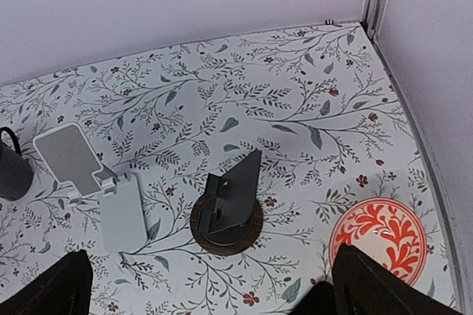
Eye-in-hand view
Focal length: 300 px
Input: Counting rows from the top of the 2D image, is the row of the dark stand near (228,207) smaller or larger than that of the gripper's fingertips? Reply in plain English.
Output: The row number is smaller for the dark stand near (228,207).
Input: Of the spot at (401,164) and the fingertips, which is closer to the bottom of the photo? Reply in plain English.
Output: The fingertips are nearer the bottom of the photo than the spot at (401,164).
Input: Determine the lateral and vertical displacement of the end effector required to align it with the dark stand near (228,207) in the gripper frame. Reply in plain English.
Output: The gripper should go 1.9 centimetres right and 10.4 centimetres down.
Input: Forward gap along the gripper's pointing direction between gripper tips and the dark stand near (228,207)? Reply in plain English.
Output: 14.7 centimetres more.
